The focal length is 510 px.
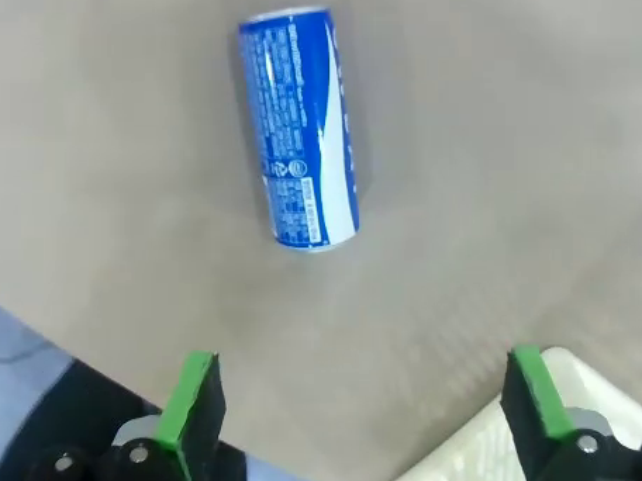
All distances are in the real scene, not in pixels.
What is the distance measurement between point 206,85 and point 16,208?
0.581ft

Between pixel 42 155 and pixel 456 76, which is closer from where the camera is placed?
pixel 456 76

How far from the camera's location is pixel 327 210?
280mm

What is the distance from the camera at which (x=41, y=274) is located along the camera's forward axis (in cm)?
35.6

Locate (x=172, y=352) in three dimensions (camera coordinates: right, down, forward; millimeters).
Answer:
(-115, 87, 379)

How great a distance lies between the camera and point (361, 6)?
10.74 inches

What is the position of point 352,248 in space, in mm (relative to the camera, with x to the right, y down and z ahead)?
(21, 5, 335)

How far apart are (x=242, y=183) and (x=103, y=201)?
0.101 m

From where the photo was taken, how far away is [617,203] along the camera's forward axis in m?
0.315

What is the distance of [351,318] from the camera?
14.11 inches

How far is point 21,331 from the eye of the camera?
58.35 inches

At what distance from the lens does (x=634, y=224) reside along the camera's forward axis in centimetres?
32.1

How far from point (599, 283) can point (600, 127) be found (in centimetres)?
11.9

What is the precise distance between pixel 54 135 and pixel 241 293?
0.561ft

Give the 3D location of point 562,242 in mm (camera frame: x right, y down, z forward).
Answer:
(168, 2, 329)

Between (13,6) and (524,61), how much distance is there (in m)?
0.335

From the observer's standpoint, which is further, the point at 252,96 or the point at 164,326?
the point at 164,326

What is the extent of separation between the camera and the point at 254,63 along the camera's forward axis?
0.833ft

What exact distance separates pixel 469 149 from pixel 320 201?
103 mm

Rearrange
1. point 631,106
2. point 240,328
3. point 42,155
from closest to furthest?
point 631,106, point 42,155, point 240,328

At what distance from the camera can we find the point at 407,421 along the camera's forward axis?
40.0 centimetres

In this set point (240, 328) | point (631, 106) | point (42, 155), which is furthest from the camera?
point (240, 328)
